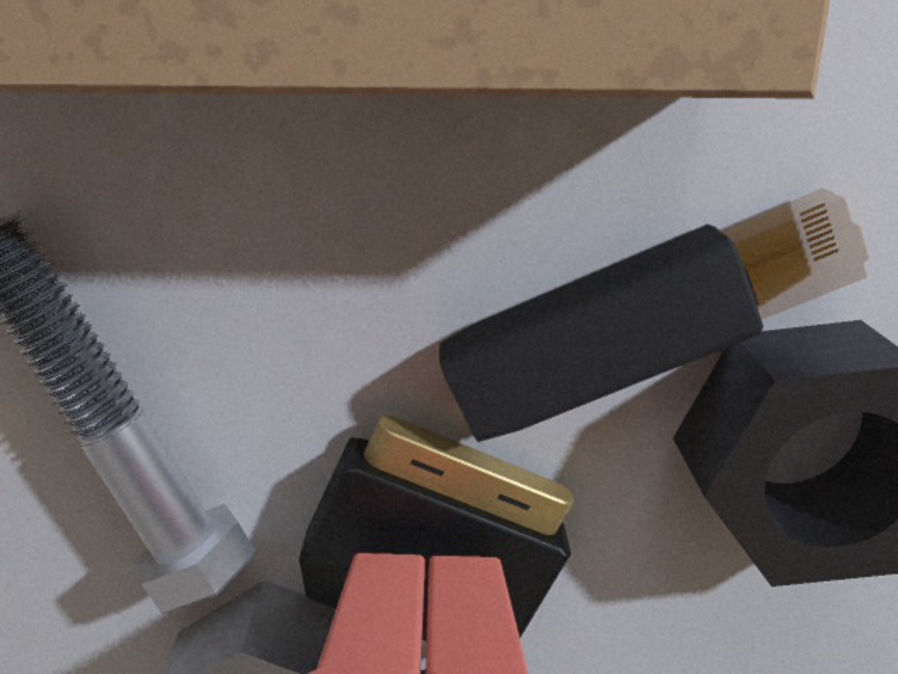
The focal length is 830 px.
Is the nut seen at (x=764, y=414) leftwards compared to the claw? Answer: no
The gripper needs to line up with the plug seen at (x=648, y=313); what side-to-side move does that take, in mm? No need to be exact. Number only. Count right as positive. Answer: 29
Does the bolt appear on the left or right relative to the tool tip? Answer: left
